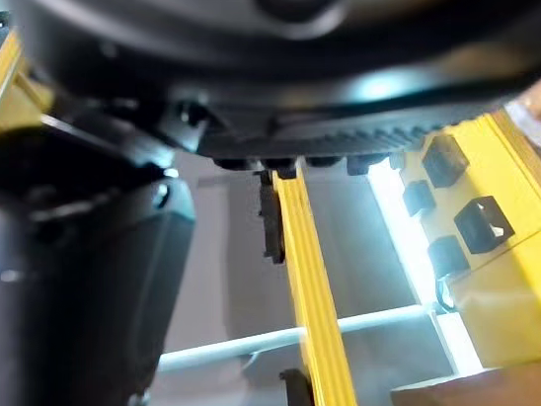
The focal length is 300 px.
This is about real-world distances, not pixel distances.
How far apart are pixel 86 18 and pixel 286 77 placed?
0.030m

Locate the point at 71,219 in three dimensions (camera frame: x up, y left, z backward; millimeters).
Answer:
(-3, 31, -47)

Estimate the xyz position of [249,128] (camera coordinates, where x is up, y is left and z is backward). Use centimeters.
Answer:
(1.6, 0.4, -6.5)

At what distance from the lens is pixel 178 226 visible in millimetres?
68

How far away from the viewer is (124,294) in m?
0.056

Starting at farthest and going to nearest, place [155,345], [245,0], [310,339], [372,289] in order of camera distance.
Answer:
[372,289] → [310,339] → [155,345] → [245,0]

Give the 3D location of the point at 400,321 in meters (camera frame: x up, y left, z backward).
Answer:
(-0.440, -0.481, -1.089)

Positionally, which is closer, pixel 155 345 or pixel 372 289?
pixel 155 345

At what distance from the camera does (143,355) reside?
6.5 cm

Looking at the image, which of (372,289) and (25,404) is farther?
(372,289)

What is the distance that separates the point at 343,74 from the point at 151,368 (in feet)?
0.249

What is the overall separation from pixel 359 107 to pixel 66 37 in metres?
0.048

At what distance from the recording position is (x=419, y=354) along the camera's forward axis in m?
1.040

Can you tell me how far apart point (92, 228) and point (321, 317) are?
44.4 centimetres

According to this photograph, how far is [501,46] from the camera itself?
0.042 metres

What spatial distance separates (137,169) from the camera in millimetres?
61

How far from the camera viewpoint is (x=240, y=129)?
0.066 metres

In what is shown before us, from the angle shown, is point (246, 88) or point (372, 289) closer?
point (246, 88)

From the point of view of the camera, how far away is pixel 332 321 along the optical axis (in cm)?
44.3

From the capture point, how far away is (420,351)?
3.427ft

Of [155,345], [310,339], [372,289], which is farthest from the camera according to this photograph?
[372,289]
